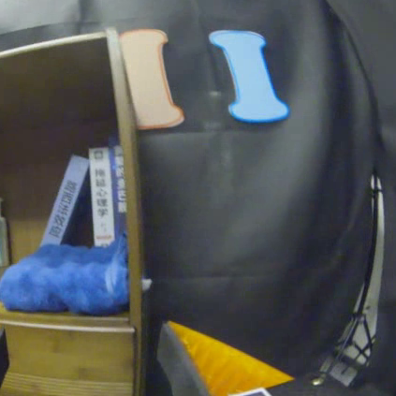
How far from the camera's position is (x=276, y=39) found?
2.573 feet

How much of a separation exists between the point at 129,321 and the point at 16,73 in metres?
0.43

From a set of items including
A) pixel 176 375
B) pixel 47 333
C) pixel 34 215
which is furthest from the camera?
pixel 34 215

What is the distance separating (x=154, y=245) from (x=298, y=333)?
512 mm

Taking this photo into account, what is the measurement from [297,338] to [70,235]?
69.4cm

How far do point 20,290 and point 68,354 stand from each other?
0.10 metres

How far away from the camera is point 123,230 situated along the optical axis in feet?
1.59

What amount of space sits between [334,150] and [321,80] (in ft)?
0.74

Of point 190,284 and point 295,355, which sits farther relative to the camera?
point 295,355

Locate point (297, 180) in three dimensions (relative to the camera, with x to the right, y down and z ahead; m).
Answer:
(0.253, -0.051, 0.741)

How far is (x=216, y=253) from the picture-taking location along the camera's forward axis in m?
0.70

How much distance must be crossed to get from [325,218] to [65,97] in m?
0.69

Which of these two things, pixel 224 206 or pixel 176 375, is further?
pixel 224 206

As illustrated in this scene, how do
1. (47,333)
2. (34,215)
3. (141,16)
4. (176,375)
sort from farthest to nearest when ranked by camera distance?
(141,16), (34,215), (47,333), (176,375)

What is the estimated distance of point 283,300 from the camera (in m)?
0.73

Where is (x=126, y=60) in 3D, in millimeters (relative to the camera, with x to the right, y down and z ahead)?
(-152, -407, 702)

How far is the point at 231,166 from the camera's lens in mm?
731

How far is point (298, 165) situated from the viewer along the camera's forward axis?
745 mm

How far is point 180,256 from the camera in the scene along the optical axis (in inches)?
27.18

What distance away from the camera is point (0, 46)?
2.117 feet

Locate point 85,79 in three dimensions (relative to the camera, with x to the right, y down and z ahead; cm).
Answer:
(-17.1, -23.0, 45.3)

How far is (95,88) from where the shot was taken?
492 mm

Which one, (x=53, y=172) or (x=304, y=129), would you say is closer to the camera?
(x=53, y=172)
